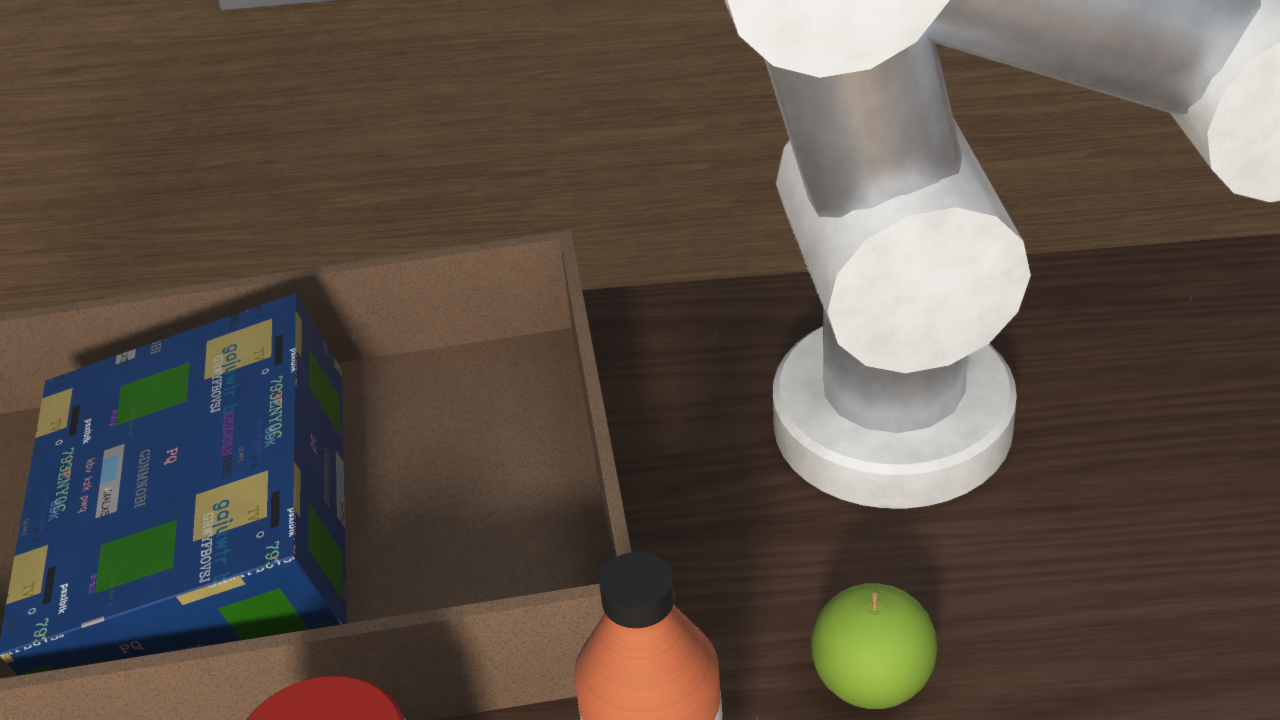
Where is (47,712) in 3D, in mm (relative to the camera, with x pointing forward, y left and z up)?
(856, 291, -173)

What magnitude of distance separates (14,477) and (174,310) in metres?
0.139

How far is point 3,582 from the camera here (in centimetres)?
99.4

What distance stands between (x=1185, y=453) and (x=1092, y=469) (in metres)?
0.055

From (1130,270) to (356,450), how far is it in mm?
508

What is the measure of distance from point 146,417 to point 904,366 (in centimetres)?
41.9

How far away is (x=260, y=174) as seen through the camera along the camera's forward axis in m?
2.767

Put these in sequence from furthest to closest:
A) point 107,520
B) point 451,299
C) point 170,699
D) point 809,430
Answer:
point 451,299
point 809,430
point 107,520
point 170,699

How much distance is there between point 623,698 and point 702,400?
0.367 m

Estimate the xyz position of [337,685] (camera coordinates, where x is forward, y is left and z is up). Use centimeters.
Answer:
(75.7, 13.1, -14.1)

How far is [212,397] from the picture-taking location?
967 millimetres

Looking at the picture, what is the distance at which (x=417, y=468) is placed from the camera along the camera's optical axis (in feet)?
3.408

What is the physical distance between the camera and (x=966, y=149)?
0.936 meters

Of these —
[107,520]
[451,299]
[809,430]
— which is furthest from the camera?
[451,299]

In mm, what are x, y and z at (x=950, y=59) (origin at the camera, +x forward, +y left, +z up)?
(2867, -510, 494)

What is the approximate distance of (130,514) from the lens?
917 millimetres

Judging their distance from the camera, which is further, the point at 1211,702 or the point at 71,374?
the point at 71,374

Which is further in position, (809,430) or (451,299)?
(451,299)

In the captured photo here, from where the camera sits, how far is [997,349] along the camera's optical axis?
1.084 meters

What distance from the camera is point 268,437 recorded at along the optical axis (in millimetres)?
927

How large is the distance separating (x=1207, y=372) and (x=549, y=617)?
44.8 cm

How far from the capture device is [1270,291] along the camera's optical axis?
1.105 metres
